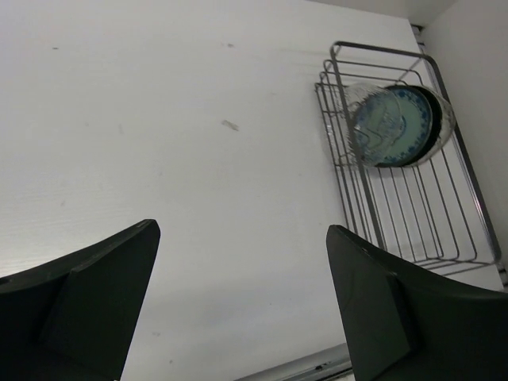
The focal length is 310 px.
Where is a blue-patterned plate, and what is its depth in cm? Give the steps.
Position in the image: (415, 107)
Endpoints: (402, 165), (411, 87)
Apparent size = sqrt((411 - 402)**2 + (165 - 87)**2) = 79 px
True size ~ 13.6 cm
Distance from the camera = focal length * true size / apparent size = 310 * 13.6 / 79 = 53.4 cm
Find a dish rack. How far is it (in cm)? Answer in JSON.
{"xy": [424, 213], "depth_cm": 63.1}
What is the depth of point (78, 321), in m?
0.084
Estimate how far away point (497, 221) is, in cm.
71.4
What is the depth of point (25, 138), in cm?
41.3
